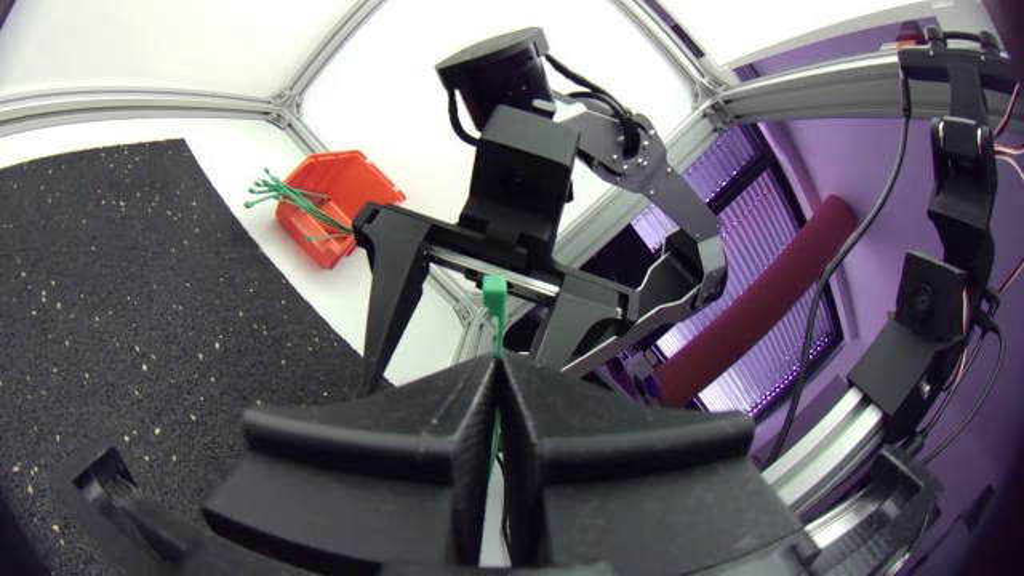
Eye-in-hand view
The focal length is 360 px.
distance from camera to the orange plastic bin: 0.659 metres.
